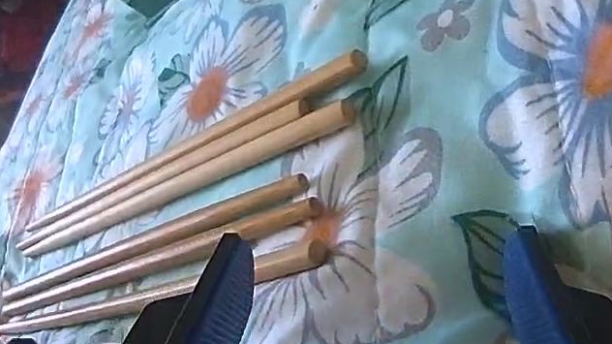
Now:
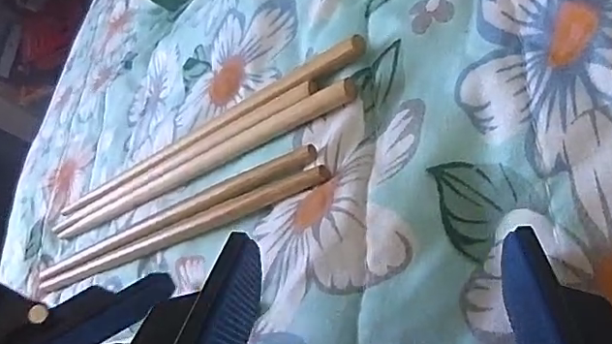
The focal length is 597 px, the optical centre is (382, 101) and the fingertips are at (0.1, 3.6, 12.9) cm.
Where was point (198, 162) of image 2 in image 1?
[175, 184]
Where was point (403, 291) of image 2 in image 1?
out of view
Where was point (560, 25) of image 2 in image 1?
[596, 50]
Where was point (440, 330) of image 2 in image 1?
out of view
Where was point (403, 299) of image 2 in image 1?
out of view
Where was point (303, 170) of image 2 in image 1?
[291, 202]
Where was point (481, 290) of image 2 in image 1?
out of view
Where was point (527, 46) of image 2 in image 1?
[557, 73]
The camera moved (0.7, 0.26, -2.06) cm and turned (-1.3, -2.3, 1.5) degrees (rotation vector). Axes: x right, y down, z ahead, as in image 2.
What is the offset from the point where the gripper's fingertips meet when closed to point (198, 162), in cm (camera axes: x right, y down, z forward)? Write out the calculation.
Match in image 1: (175, 184)
Lens distortion: too large to triangulate
Estimated depth ≈ 21.3 cm
Right of the camera ≈ -6.8 cm
Down from the camera ≈ 2.3 cm
Offset = (right, down, depth) - fingertips = (-6.8, 2.3, 21.3) - (0.1, 3.6, 12.9) = (-6.9, -1.3, 8.4) cm
Is that point where the fingertips would close? no
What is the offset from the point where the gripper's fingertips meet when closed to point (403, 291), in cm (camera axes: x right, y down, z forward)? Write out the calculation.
Match in image 1: out of view, so can't triangulate
Estimated depth ≈ 13.2 cm
Right of the camera = (x - centre x) · depth / focal length = (403 - 382) · 13.2 / 597 = 0.5 cm
Down from the camera = (y - centre y) · depth / focal length = (291 - 101) · 13.2 / 597 = 4.2 cm
Offset = (right, down, depth) - fingertips = (0.5, 4.2, 13.2) - (0.1, 3.6, 12.9) = (0.4, 0.6, 0.3) cm
Is that point where the fingertips would close? yes
